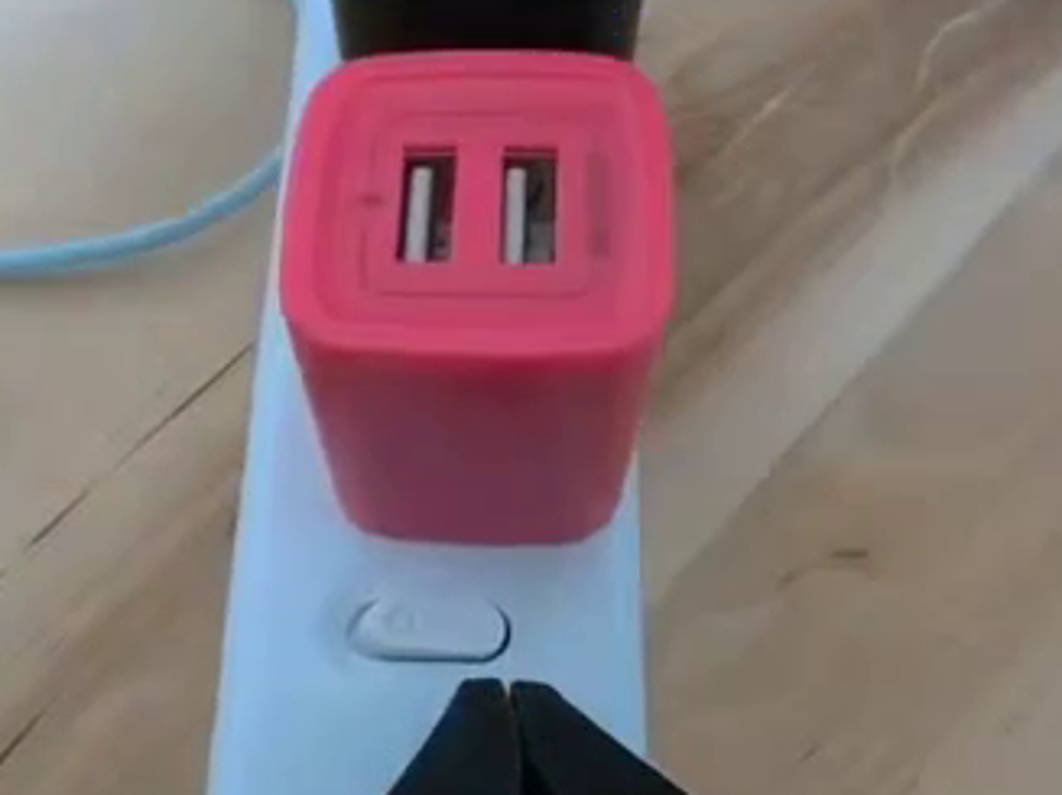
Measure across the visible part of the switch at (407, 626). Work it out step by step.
True span ~ 1.7 cm
Edge pixels: (349, 622), (508, 633)
Span in the image = sqrt((508 - 349)**2 + (633 - 622)**2) = 159 px
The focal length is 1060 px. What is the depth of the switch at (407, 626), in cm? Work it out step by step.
Depth = focal length * true span / span in the image = 1060 * 1.7 / 159 = 11.3 cm
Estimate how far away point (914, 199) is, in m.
0.177
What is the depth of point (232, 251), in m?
0.185
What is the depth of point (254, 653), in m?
0.117
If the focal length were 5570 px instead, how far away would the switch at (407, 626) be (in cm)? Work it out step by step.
Depth = focal length * true span / span in the image = 5570 * 1.7 / 159 = 59.6 cm
